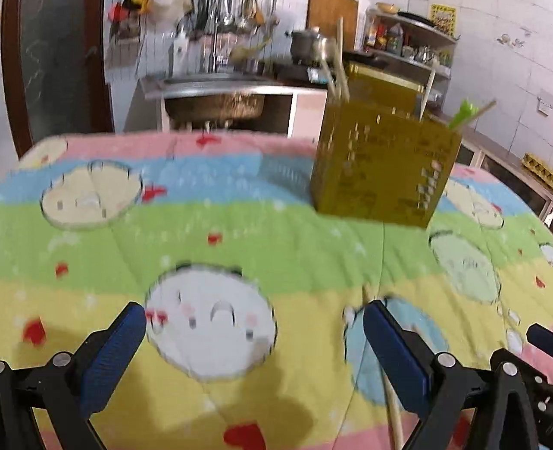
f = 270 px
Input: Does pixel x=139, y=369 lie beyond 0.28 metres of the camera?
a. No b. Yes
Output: a
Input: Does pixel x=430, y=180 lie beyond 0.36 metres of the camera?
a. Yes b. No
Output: b
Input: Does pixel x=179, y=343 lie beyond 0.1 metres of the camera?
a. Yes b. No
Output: a
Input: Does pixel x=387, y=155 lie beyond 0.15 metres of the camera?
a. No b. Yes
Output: b
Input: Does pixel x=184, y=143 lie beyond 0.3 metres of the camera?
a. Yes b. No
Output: a
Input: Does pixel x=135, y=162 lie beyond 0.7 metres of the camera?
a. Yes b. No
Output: b
